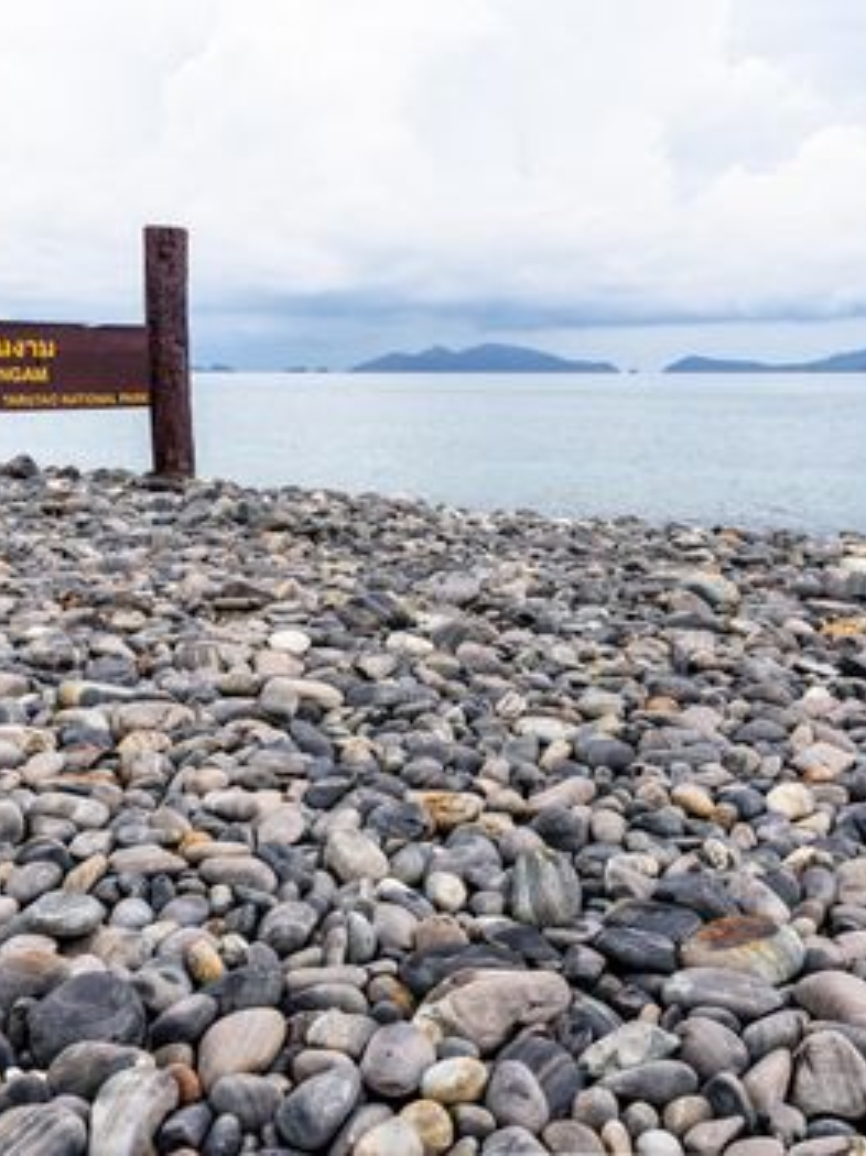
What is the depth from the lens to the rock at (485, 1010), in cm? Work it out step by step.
Edges: (442, 1036), (562, 976)
Physical span across the view: about 29.4 cm
Span in the image = sqrt((562 - 442)^2 + (1036 - 976)^2) = 134 px
Focal length: about 1150 px
Depth = focal length * physical span / span in the image = 1150 * 29.4 / 134 = 252.3 cm
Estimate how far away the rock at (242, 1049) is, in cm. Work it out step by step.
Edges: (196, 1058), (287, 1028)
Physical span across the view: about 20.0 cm
Span in the image = sqrt((287 - 196)^2 + (1058 - 1028)^2) = 96 px
Depth = focal length * physical span / span in the image = 1150 * 20.0 / 96 = 239.6 cm
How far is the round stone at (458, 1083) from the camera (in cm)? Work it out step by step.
Edges: (421, 1080), (487, 1080)
Physical span across the view: about 13.2 cm
Span in the image = 487 - 421 = 66 px
Depth = focal length * physical span / span in the image = 1150 * 13.2 / 66 = 230.0 cm
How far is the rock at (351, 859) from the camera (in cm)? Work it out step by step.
Edges: (321, 857), (387, 857)
Physical span across the view: about 17.7 cm
Span in the image = 387 - 321 = 66 px
Depth = focal length * physical span / span in the image = 1150 * 17.7 / 66 = 308.4 cm
